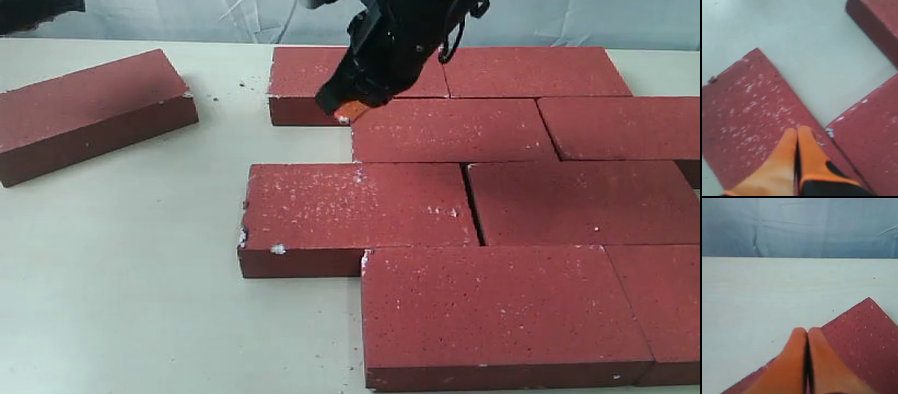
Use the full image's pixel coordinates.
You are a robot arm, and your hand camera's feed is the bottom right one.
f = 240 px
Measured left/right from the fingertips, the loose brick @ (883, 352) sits 7.3 centimeters to the right.
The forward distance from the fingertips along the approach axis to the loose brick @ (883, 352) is 9.2 centimeters.
